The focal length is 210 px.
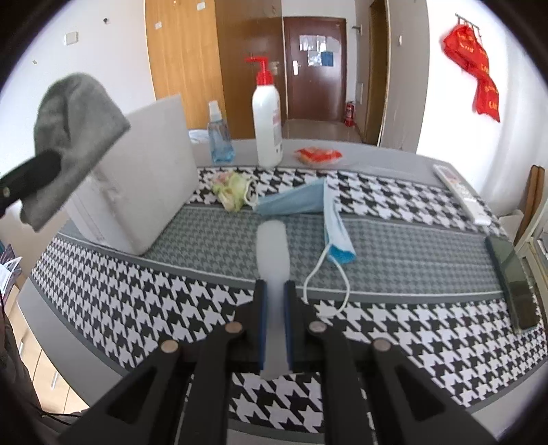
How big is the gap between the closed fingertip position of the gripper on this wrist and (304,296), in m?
0.052

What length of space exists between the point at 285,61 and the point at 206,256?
12.486ft

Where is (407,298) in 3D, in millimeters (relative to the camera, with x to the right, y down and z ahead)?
(127, 63, 165)

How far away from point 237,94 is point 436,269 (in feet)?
5.454

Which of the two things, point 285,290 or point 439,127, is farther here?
point 439,127

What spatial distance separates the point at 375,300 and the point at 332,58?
3.822m

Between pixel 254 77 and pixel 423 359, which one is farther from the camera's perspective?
pixel 254 77

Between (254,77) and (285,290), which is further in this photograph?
(254,77)

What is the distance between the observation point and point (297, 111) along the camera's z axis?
10.756 feet

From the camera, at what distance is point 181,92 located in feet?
3.745

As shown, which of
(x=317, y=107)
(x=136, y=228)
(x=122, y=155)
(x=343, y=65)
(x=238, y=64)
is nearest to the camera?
(x=122, y=155)

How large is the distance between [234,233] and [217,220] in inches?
1.42

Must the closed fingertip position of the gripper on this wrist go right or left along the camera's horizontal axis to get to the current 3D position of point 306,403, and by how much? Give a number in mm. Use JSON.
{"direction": "right", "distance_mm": 22}

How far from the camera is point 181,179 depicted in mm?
278

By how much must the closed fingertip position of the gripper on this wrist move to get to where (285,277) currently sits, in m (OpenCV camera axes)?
(0.006, -0.008, 0.000)

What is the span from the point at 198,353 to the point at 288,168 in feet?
1.093

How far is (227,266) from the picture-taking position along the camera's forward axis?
210mm

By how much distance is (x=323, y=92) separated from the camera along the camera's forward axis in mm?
2945

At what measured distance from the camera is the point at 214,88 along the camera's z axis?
43.71 inches

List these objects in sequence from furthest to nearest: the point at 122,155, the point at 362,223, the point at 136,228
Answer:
the point at 362,223, the point at 136,228, the point at 122,155

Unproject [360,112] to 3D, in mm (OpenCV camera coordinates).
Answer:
(1270, -1772, 2529)

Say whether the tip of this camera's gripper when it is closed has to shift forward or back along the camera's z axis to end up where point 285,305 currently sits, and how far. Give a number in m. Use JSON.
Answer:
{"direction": "back", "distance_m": 0.032}

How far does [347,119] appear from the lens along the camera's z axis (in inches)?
118.04

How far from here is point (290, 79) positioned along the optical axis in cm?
289.4

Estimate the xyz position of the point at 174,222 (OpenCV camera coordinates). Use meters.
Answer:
(-0.140, -0.014, 0.269)

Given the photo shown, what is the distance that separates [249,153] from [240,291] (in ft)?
1.064

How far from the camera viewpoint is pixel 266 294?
0.111 meters
